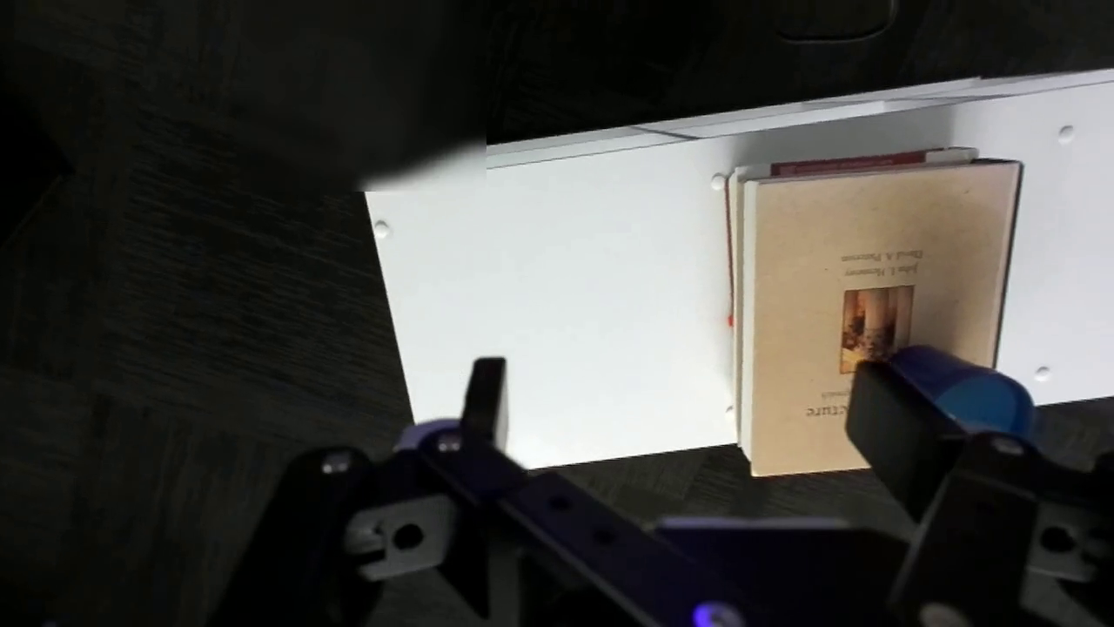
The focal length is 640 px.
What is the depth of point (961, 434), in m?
0.126
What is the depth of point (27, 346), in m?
1.268
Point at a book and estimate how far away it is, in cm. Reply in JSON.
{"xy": [804, 234], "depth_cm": 47.2}
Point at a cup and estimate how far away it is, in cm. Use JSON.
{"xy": [983, 397], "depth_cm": 43.9}
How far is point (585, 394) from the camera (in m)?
0.613
